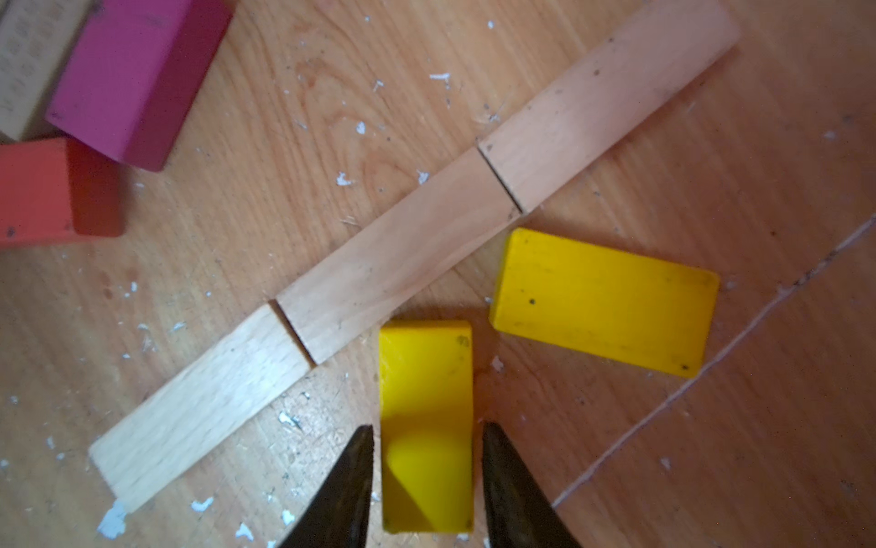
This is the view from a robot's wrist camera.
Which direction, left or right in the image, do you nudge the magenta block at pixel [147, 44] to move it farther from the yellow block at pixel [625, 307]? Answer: left
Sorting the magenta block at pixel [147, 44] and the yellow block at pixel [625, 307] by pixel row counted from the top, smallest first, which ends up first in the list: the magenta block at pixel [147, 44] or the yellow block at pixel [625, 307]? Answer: the magenta block
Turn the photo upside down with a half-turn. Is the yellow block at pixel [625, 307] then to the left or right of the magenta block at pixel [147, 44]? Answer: left
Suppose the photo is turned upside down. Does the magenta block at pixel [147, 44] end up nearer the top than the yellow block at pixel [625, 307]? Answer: no
